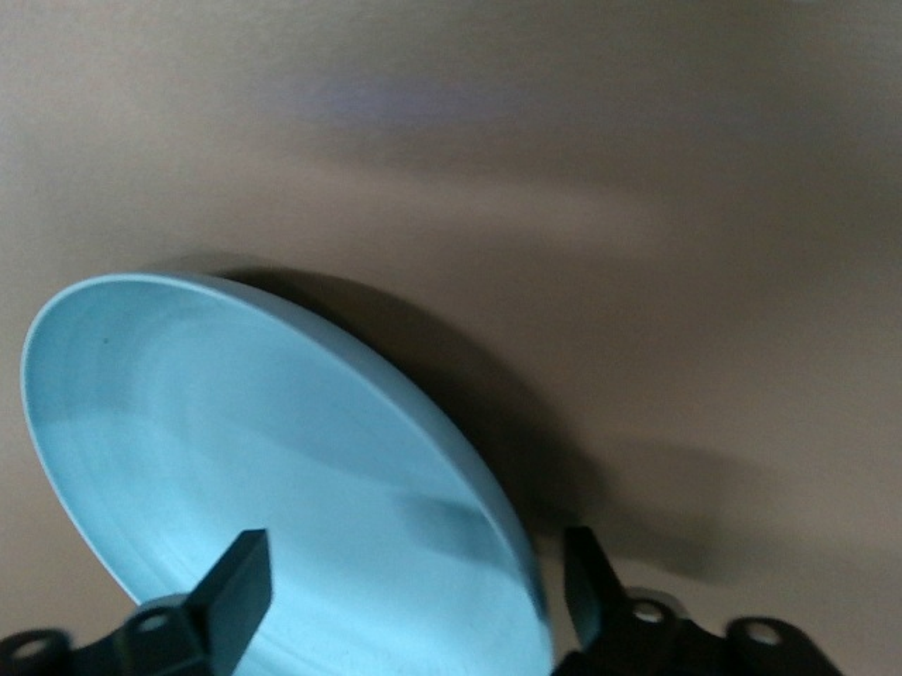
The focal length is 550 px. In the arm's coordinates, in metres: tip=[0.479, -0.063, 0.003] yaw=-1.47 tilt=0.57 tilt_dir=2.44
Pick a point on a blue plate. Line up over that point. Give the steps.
Blue plate: pixel (199, 409)
Going straight down, the gripper lands at: (428, 523)
Offset right in the image ≈ -0.090 m
Offset up in the image ≈ 0.018 m
Image right, in the arm's axes = (cos(yaw), sin(yaw)) = (cos(-1.47), sin(-1.47)) = (0.101, -0.995)
Image up, in the arm's axes = (-sin(yaw), cos(yaw)) = (0.995, 0.101)
Move = offset right × image right + offset up × image up = -0.090 × (0.101, -0.995) + 0.018 × (0.995, 0.101) = (0.009, 0.091) m
Target = tip + move = (0.479, -0.063) + (0.009, 0.091) = (0.488, 0.028) m
Distance to move = √(0.009² + 0.091²) = 0.091 m
Lined up before moving (within 0.02 m)? 0.091 ≥ 0.02, so no
